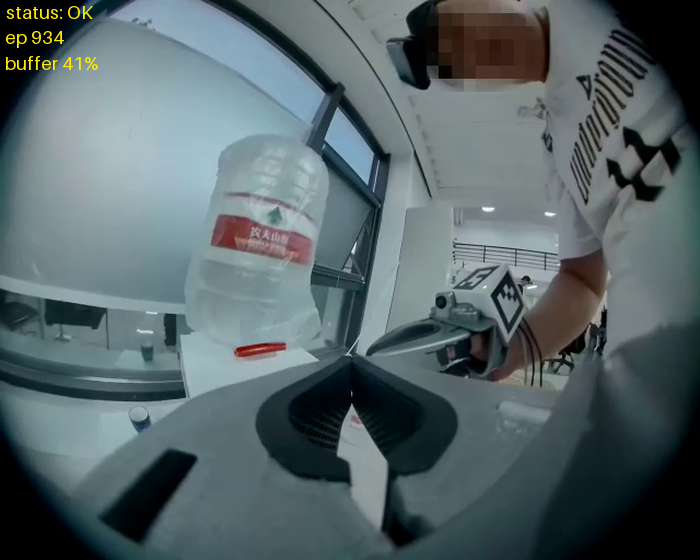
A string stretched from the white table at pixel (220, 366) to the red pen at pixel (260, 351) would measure 0.09 m.
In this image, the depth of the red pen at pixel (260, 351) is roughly 0.28 m.
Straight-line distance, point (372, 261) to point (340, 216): 0.53 m.
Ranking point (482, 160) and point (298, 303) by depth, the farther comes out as point (482, 160).
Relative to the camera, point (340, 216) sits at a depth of 1.34 m.
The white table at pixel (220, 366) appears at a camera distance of 0.24 m.
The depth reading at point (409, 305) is 1.32 m.
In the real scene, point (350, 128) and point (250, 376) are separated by 1.91 m, point to point.
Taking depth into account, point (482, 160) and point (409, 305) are 2.20 m apart.
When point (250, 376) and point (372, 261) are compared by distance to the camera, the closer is point (250, 376).
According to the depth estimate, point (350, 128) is 1.26 m from the camera.
